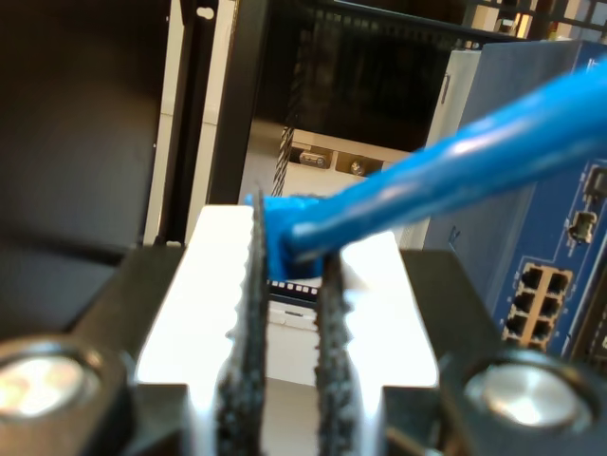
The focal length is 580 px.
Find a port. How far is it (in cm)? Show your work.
Position in the image: (580, 230)
Opposite edges: (577, 241), (586, 212)
Size in pixels = √((586 − 577)² + (241 − 212)²) = 30 px
Actual size ≈ 1.6 cm
Depth = focal length × actual size / size in pixels = 580 × 1.6 / 30 = 30.9 cm
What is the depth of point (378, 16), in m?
0.912
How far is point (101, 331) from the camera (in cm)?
7.3
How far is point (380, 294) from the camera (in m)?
0.082
